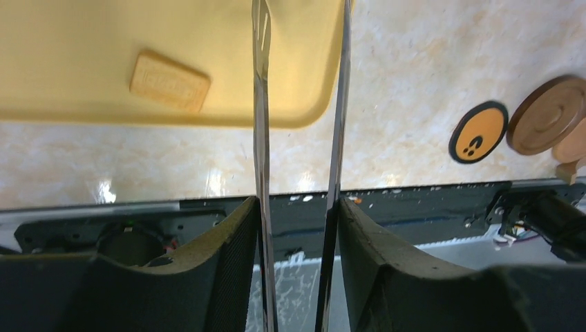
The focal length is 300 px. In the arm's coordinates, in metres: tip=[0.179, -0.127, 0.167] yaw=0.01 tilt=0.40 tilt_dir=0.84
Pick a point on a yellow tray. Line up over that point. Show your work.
Yellow tray: at (69, 41)
Spot straight below the gripper: (252, 98)
Offset right in the image ≈ -0.128 m
Offset up in the image ≈ 0.056 m
Image right, in the arm's axes = (cos(yaw), sin(yaw)) = (cos(0.01), sin(0.01)) = (1.000, 0.010)
Image up, in the arm's axes = (-sin(yaw), cos(yaw)) = (-0.010, 1.000)
Move = offset right × image right + offset up × image up = -0.128 × (1.000, 0.010) + 0.056 × (-0.010, 1.000) = (-0.129, 0.055) m
Goal = tip + move = (0.179, -0.127) + (-0.129, 0.055) = (0.050, -0.072) m
Length of the move = √((-0.129)² + 0.055²) = 0.140 m
Lined up to begin with (within 0.02 m)? 0.140 ≥ 0.02, so no
